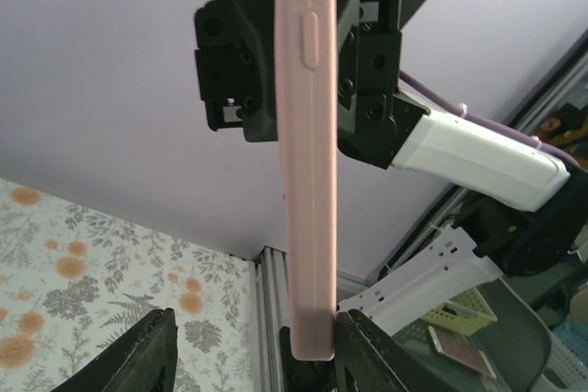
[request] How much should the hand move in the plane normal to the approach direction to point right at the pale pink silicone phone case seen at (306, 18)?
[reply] Right by 1.0 cm, up by 7.4 cm.
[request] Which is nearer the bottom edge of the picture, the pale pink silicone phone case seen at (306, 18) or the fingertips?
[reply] The fingertips.
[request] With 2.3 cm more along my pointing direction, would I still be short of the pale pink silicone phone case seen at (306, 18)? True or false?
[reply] False.
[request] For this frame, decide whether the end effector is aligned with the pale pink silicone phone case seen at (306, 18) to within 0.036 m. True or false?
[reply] False.
